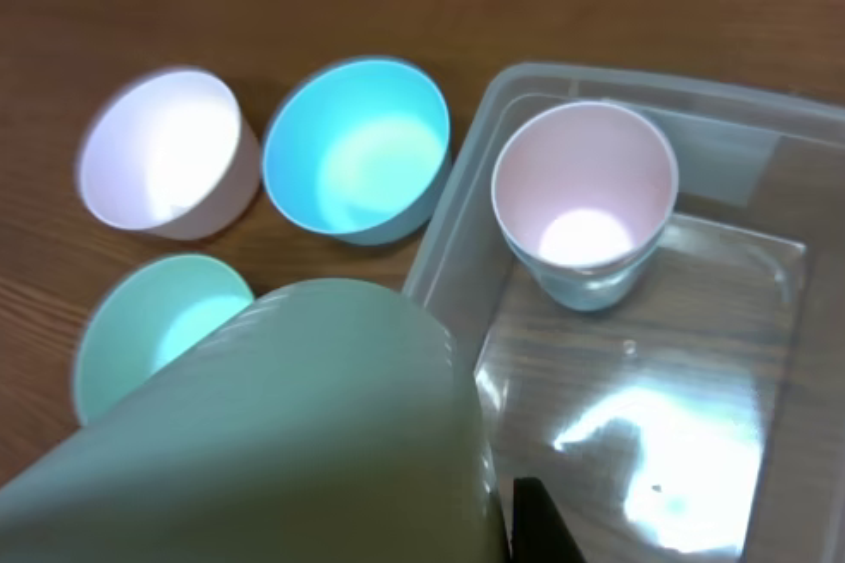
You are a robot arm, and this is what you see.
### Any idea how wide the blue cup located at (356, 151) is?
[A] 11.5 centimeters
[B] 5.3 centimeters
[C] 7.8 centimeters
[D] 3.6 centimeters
[A] 11.5 centimeters

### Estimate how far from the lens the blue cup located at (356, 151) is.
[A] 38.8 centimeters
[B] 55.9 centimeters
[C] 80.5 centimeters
[A] 38.8 centimeters

